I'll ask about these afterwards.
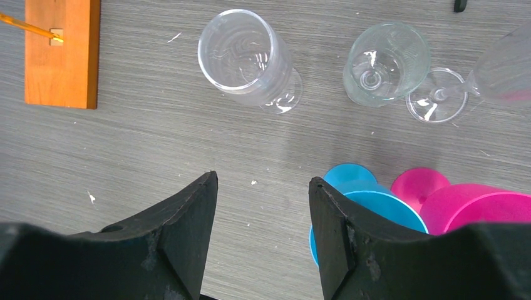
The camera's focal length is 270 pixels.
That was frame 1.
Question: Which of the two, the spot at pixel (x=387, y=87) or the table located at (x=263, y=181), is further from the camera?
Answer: table located at (x=263, y=181)

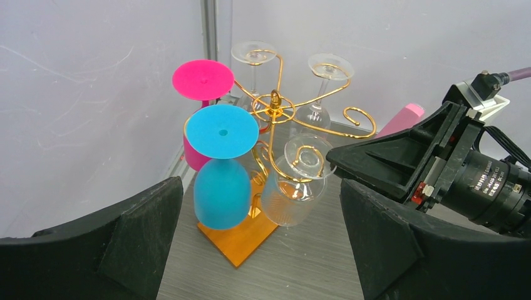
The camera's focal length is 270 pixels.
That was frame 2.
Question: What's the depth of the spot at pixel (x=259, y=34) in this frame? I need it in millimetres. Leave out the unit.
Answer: 692

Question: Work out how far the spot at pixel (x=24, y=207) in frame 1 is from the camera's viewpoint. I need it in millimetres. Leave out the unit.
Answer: 475

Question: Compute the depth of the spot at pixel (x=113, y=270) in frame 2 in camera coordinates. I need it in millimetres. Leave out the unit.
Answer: 82

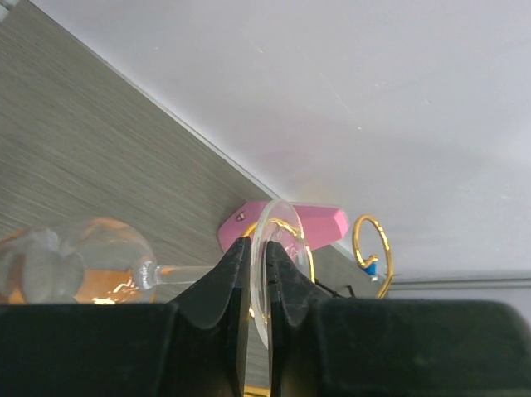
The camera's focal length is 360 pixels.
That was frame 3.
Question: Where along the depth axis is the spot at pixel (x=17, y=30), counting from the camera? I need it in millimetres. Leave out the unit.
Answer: 407

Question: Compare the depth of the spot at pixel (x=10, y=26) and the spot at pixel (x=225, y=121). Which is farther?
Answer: spot at pixel (x=225, y=121)

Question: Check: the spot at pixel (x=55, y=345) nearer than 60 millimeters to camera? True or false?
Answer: True.

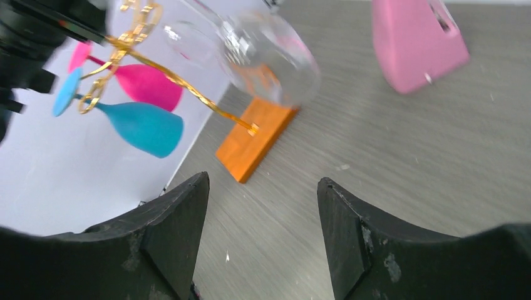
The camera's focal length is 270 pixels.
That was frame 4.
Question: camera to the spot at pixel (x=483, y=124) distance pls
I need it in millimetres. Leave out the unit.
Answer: 355

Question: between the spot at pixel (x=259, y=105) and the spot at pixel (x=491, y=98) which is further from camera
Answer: spot at pixel (x=259, y=105)

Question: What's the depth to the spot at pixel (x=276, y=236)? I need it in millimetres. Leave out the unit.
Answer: 490

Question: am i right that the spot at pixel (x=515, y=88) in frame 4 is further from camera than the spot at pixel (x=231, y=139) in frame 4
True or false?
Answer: False.

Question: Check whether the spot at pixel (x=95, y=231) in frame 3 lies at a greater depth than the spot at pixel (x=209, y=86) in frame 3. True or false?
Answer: False.

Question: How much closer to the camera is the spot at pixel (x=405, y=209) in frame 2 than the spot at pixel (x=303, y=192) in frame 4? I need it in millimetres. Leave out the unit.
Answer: 391

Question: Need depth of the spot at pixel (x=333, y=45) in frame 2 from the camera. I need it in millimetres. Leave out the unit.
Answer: 666

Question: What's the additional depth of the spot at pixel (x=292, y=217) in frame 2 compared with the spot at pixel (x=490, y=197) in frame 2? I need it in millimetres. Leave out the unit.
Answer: 97

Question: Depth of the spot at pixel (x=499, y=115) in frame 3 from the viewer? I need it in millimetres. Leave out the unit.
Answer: 484

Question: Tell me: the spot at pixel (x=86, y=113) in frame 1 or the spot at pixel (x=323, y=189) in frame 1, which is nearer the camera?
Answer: spot at pixel (x=323, y=189) in frame 1

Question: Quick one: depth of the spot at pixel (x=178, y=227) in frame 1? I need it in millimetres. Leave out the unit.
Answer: 85

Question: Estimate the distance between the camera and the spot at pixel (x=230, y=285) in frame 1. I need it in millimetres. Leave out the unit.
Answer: 402

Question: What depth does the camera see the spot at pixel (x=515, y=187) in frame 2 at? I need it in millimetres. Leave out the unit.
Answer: 209

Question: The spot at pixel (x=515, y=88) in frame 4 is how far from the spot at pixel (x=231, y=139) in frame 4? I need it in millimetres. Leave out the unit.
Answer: 500

